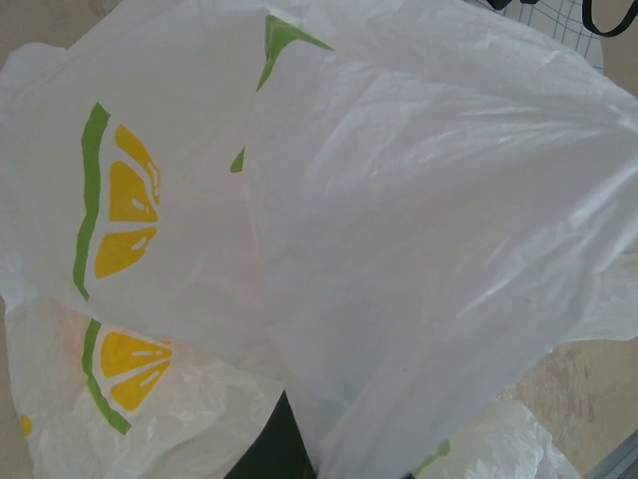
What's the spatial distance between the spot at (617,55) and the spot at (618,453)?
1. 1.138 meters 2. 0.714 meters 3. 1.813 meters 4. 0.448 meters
4
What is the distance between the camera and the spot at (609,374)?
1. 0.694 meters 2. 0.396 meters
2
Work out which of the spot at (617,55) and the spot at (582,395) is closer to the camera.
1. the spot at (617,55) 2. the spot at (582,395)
2
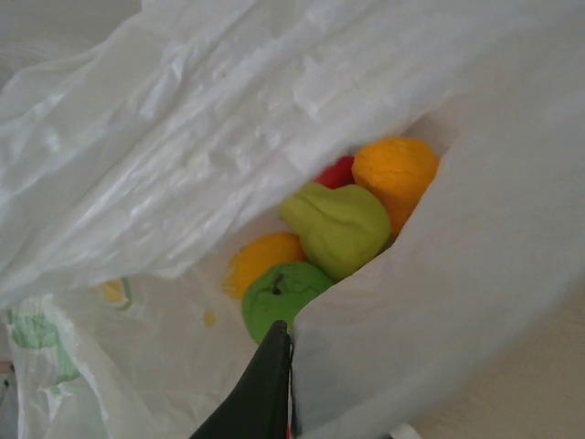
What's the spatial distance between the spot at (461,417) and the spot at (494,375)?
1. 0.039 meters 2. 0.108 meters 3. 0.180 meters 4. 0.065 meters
1
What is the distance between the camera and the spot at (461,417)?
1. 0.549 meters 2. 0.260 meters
2
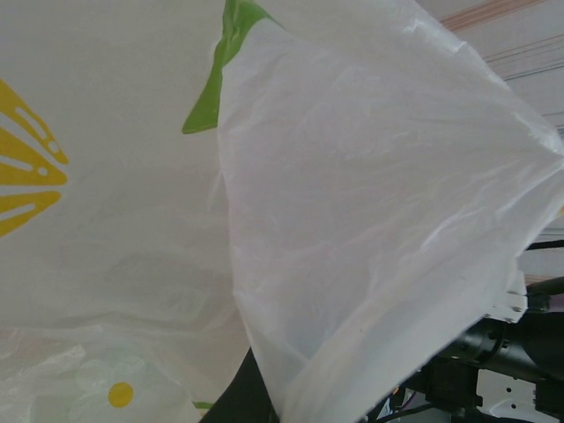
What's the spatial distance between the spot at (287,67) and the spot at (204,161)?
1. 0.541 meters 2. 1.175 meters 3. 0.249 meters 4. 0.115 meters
4
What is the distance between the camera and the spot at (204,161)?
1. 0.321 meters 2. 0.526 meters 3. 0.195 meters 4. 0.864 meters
1
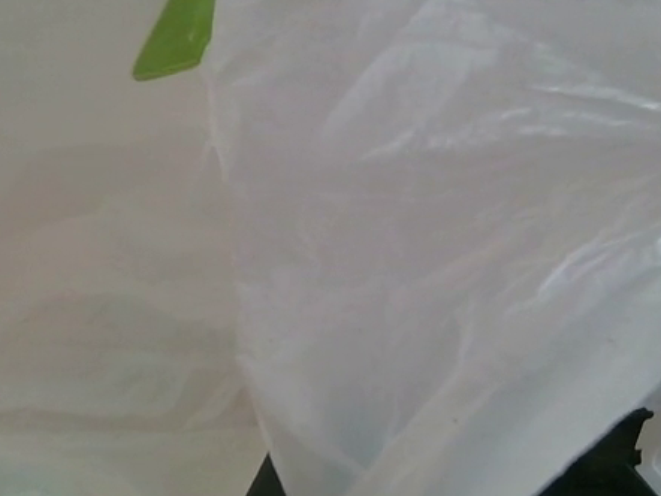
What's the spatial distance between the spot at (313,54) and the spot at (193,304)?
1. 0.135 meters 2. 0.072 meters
1
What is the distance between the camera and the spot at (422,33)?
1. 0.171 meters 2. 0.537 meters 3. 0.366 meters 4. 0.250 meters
4
